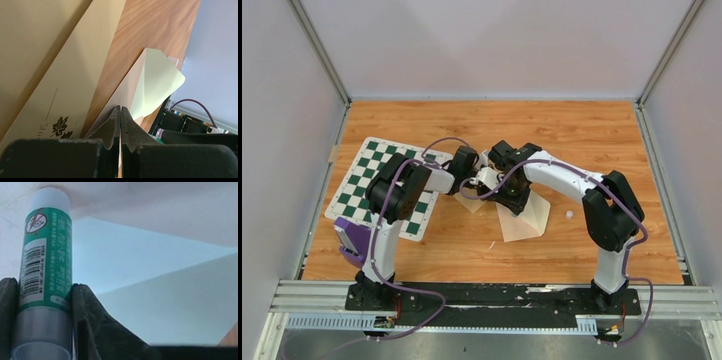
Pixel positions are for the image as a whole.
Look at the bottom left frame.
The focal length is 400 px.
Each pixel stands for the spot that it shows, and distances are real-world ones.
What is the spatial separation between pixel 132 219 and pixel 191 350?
14.9 centimetres

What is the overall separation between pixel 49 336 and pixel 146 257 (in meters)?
0.090

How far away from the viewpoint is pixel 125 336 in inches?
3.66

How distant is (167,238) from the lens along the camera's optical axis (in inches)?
7.54

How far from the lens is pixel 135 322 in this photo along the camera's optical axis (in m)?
0.236

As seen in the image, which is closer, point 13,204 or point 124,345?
point 124,345

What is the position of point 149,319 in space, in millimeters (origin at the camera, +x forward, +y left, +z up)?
(235, -16, -27)

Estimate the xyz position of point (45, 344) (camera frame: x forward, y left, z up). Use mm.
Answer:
(121, 23, -22)

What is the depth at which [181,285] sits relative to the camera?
0.705ft

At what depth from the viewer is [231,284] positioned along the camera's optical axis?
216mm

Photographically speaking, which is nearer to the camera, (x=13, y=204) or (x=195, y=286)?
(x=13, y=204)

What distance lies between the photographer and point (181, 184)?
0.170 meters

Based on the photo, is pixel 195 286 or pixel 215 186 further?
pixel 195 286

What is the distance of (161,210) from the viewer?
17.9 cm

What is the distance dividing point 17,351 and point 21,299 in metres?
0.018

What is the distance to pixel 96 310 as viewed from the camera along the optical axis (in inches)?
4.35

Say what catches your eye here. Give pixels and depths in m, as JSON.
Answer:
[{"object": "green glue stick", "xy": [46, 262], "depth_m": 0.137}]
